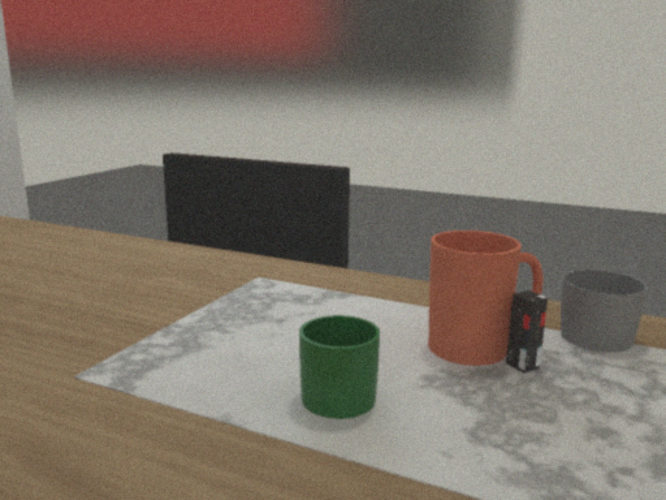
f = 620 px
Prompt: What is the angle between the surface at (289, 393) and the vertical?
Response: approx. 90°

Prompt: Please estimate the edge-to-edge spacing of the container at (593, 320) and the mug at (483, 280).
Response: approx. 2.9 cm

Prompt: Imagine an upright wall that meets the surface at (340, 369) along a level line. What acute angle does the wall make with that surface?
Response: approx. 1°

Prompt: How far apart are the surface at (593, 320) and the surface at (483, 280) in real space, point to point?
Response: approx. 14.2 cm

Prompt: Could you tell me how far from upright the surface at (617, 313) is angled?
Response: approx. 2°

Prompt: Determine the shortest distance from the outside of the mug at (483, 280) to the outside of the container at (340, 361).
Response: approx. 9.4 cm

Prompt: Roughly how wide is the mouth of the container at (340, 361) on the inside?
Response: approx. 6.2 cm

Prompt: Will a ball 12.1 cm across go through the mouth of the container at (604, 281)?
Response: no

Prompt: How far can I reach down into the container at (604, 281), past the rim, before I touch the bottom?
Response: approx. 6.0 cm

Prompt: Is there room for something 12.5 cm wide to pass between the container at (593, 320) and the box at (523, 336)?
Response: no

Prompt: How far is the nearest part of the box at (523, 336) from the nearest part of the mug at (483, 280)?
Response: approx. 0.5 cm

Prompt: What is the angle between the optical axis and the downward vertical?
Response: approx. 73°

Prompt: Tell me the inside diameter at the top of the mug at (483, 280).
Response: approx. 8.0 cm

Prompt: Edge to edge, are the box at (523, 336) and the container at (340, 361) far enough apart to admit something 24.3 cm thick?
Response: no

